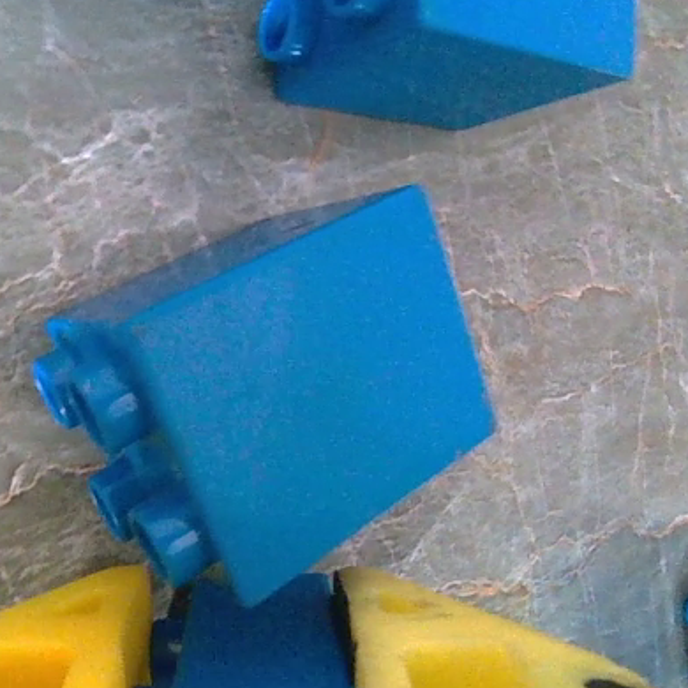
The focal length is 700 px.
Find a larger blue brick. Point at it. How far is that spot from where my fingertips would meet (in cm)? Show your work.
Where the fingertips would meet: at (252, 606), depth ≈ 9.4 cm
Larger blue brick: at (270, 387), depth ≈ 6.8 cm
Forward = object depth - fingertip depth = 6.8 - 9.4 = -2.6 cm
Right of the fingertips ≈ 0.1 cm
Down from the fingertips ≈ -3.1 cm
Total distance = sqrt(forward^2 + right^2 + down^2) = sqrt((-2.6)^2 + 0.1^2 + (-3.1)^2) = 4.0 cm
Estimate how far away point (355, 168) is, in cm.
11.1
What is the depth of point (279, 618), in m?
0.084
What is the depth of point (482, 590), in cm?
12.9
